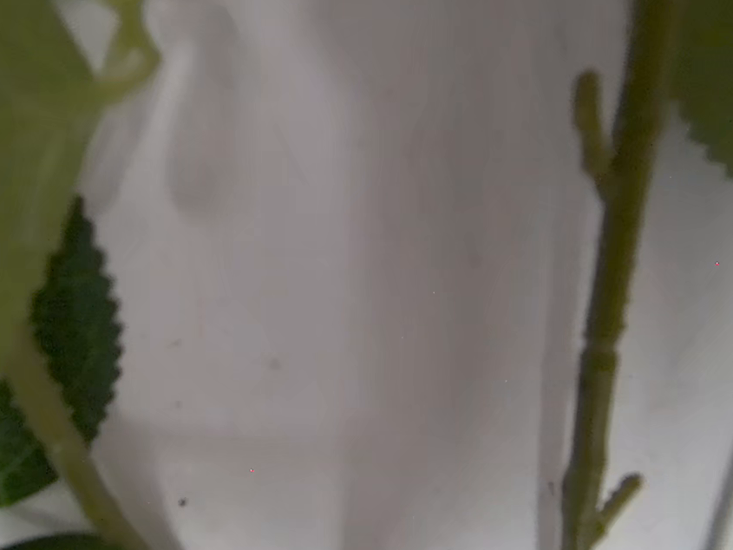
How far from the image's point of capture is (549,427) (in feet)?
0.31

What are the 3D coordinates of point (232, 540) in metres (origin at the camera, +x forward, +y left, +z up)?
(0.080, 0.020, -0.036)

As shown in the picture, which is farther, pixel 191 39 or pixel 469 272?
pixel 469 272

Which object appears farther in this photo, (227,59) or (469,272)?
(469,272)

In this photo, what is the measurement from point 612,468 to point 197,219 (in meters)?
0.08

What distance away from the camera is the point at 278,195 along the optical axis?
0.06m

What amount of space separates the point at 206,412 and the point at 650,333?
0.212 feet

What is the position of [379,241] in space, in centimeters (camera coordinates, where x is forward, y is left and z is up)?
(7.1, -0.1, 0.3)

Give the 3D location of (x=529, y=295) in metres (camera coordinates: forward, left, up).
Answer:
(0.082, -0.020, -0.003)

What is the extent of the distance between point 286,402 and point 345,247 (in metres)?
0.02

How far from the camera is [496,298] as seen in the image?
0.08 metres

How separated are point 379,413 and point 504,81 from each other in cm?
4.1

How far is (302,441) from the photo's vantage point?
0.256 feet

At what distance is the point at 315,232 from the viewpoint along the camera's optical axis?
6.7cm

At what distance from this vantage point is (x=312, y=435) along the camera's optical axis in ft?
0.26

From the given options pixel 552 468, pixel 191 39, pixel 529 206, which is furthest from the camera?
pixel 552 468

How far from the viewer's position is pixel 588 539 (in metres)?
0.11

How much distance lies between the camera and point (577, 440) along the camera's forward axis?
9.7 centimetres

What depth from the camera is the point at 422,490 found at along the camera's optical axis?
9.0 centimetres

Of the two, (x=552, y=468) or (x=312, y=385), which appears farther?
(x=552, y=468)

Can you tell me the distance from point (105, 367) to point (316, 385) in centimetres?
2.7

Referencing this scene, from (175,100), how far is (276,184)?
1.3 centimetres

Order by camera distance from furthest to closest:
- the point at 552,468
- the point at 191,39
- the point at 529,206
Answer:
the point at 552,468
the point at 529,206
the point at 191,39
